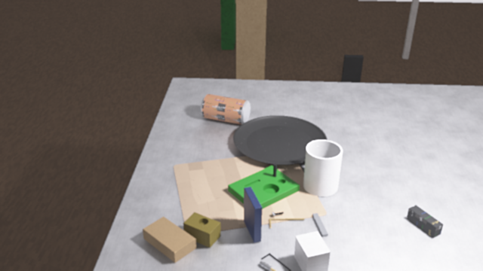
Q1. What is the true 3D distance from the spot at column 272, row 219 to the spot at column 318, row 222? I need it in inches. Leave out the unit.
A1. 3.7

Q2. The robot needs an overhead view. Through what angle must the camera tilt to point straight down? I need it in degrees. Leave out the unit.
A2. 59

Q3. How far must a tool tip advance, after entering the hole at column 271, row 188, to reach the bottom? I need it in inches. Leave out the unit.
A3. 0.5

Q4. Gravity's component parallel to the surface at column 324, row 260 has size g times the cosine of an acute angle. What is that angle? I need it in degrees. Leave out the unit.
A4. 0

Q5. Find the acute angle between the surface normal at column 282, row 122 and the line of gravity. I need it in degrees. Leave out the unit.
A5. 20

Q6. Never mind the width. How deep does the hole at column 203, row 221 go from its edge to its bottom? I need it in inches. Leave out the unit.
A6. 0.4

